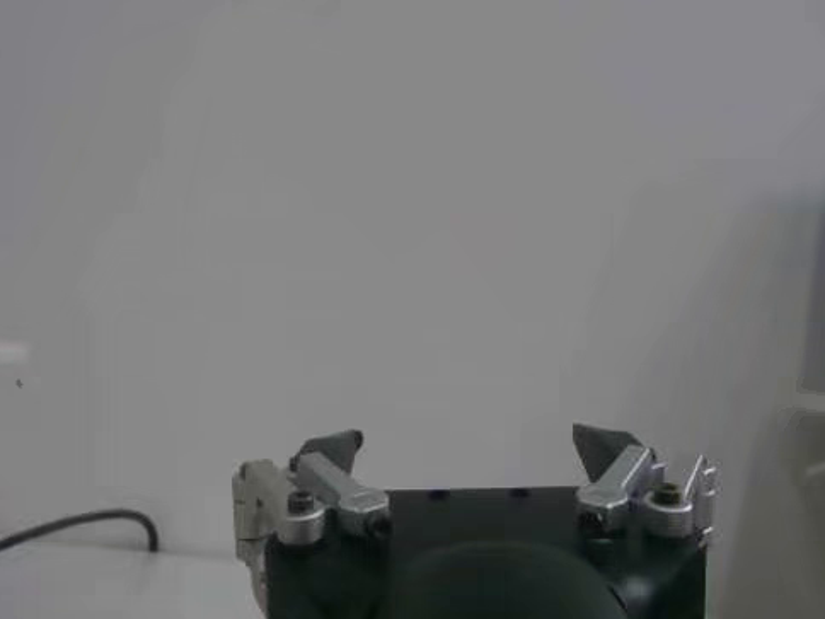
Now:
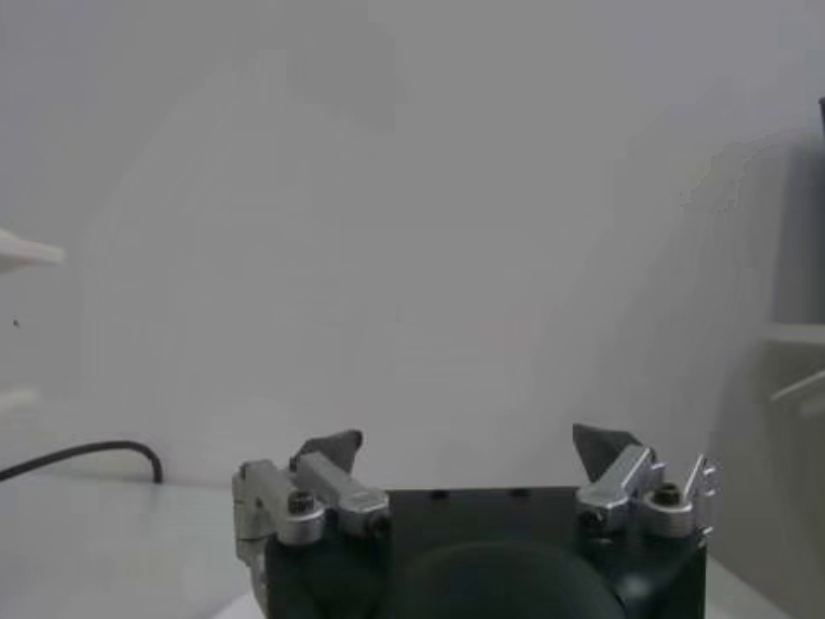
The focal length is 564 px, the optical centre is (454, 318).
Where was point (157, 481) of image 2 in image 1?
[153, 550]
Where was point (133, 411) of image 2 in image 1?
[133, 476]
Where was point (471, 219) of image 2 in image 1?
[483, 279]
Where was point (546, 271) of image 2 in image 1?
[561, 333]
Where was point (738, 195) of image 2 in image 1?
[767, 252]
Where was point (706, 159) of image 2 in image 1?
[731, 215]
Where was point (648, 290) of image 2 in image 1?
[670, 353]
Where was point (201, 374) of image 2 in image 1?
[203, 438]
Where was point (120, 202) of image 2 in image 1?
[128, 262]
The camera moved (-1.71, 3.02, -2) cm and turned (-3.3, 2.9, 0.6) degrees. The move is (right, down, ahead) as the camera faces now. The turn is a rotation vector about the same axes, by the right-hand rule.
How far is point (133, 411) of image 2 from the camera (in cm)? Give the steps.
In image 1: (133, 476)
Lens distortion: small
With the camera's turn undone = (133, 476) rotated by (3.3, -2.9, -0.6) degrees = (101, 449)
Disparity in y = 449 - 411 = 38 px
Pixels from centre = 449 - 318 = 131 px
Depth = (focal length × move down - pixels from centre × move ahead) / disparity = (564 × 3.02 - 131 × (-2)) / 38 = (1703.28 - (-262)) / 38 = 1965.28 / 38 = 51.7 cm
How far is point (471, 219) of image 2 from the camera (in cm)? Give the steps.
In image 1: (483, 279)
Lens distortion: small
With the camera's turn undone = (483, 279) rotated by (3.3, -2.9, -0.6) degrees = (454, 246)
Disparity in y = 246 - 219 = 27 px
Pixels from centre = 246 - 318 = -72 px
Depth = (focal length × move down - pixels from centre × move ahead) / disparity = (564 × 3.02 - (-72) × (-2)) / 27 = (1703.28 - 144) / 27 = 1559.28 / 27 = 57.8 cm
